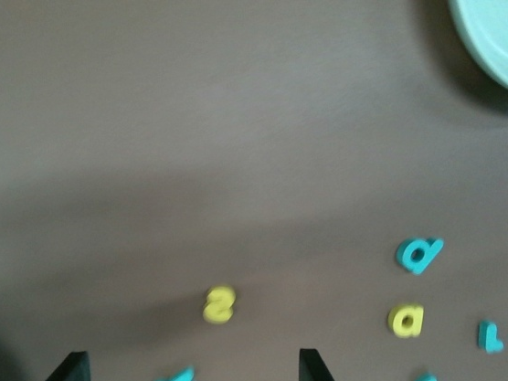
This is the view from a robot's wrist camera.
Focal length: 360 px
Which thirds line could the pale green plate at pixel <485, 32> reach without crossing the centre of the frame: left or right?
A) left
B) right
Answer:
B
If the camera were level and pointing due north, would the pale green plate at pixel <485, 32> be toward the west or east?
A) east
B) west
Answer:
A
